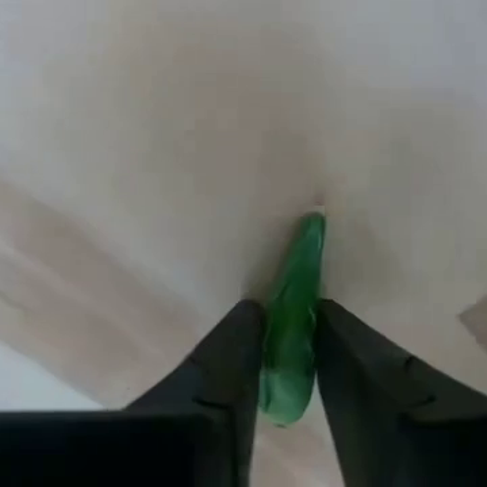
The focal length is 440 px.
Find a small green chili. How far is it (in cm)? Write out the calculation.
Position in the image: (305, 257)
Endpoints: (283, 425), (299, 223)
Apparent span = √((299 - 283)² + (425 - 223)²) = 203 px
Physical span ≈ 4.8 cm
Distance = focal length × physical span / apparent span = 440 × 4.8 / 203 = 10.4 cm
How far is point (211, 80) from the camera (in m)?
0.084
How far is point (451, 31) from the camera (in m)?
0.083
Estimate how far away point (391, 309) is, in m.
0.113
